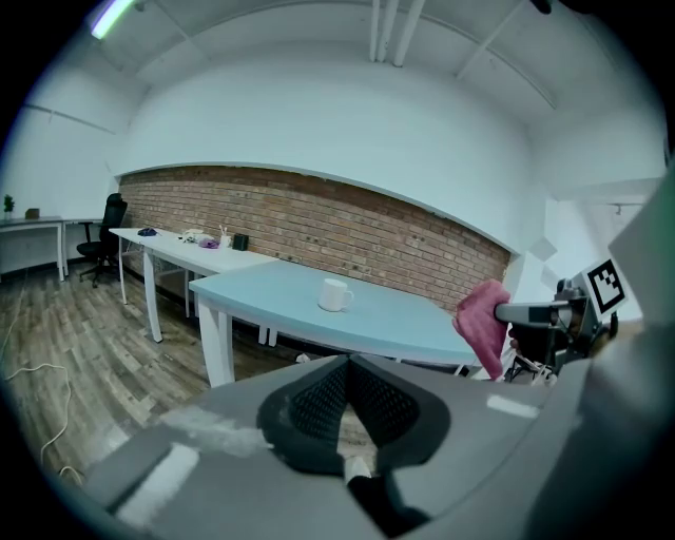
<question>What is the depth separation between the mug located at (x=334, y=294) and pixel (x=406, y=189), the farther of the two? Tell me briefly.</question>
<answer>Approximately 0.444 meters.</answer>
<question>depth of pixel (x=403, y=139)
Tell me briefly.</question>
<answer>Approximately 0.872 meters.</answer>
<question>How far do you reckon pixel (x=227, y=164) is from the mug located at (x=334, y=294)? Tell me briefly.</question>
<answer>Around 1.385 meters, point to point.</answer>
<question>Distance, pixel (x=406, y=189) to pixel (x=462, y=290)? Answer in a sentence.</question>
<answer>I'd say 0.949 meters.</answer>
<question>Find the distance between pixel (x=327, y=184) and the camera. Tell me briefly.</question>
<answer>About 1.061 meters from the camera.</answer>
<question>Let me check the distance from pixel (x=292, y=236) to pixel (x=276, y=184). Tell me briefly.</question>
<answer>0.435 meters or so.</answer>
<question>What's the distance from my viewpoint to pixel (x=292, y=236)? Tell me briefly.</question>
<answer>Depth: 1.135 meters.</answer>
<question>What is the depth value of pixel (x=276, y=184)? Tell me briefly.</question>
<answer>1.070 meters from the camera.</answer>
